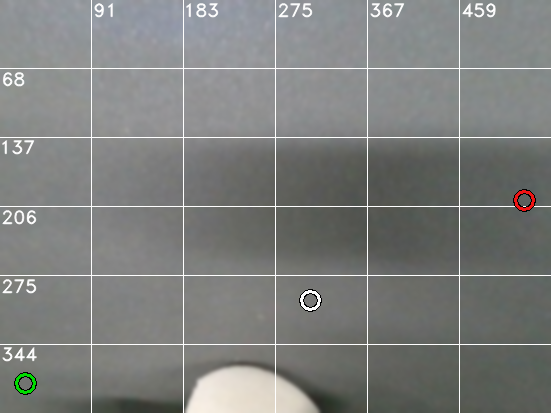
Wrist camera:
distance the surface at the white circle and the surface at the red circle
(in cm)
6.2 cm.

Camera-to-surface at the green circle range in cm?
15.9 cm.

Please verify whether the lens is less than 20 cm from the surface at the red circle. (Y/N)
Y.

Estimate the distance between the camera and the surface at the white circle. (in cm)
14.9 cm.

